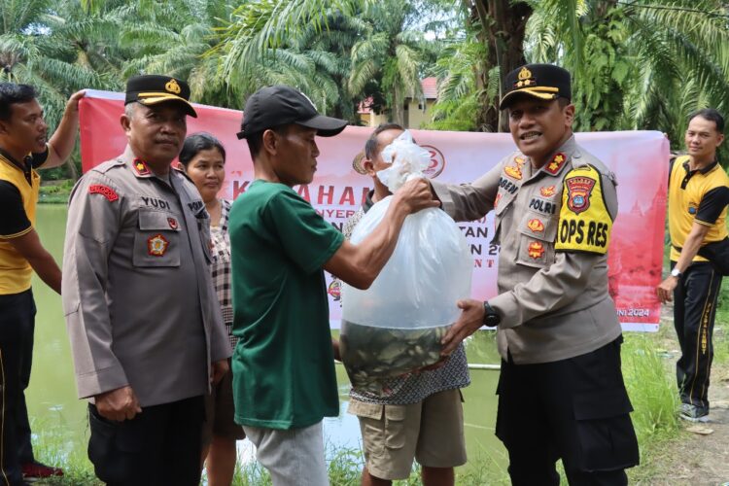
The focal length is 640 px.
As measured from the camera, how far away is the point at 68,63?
24359mm

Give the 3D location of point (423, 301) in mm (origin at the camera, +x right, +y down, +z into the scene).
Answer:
(178, 178, 1949)

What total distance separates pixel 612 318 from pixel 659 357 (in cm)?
344

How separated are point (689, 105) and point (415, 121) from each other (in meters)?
25.4

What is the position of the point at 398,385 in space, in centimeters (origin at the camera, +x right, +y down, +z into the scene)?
(12, 52, 234)

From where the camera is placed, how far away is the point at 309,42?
99.0 ft

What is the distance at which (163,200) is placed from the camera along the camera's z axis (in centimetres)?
212

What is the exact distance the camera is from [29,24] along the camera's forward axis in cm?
2381

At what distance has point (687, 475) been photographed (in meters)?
3.22

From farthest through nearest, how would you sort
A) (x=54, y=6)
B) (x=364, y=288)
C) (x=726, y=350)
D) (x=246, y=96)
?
1. (x=54, y=6)
2. (x=246, y=96)
3. (x=726, y=350)
4. (x=364, y=288)

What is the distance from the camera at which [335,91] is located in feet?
93.7

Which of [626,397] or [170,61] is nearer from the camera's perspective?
[626,397]

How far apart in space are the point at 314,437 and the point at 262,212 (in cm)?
65

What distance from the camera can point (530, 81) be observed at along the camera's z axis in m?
2.12

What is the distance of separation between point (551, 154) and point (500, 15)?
2.94 meters

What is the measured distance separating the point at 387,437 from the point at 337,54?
30.7 metres

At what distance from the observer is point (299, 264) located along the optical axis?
1748 millimetres

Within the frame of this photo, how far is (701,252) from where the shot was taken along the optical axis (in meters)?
4.04

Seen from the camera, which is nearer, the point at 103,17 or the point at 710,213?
the point at 710,213

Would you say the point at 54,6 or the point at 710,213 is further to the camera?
the point at 54,6

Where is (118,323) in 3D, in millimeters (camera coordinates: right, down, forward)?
(-764, 249, 1994)

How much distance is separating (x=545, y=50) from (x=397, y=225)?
409 inches

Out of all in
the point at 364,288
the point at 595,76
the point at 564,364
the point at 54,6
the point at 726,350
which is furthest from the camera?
the point at 54,6
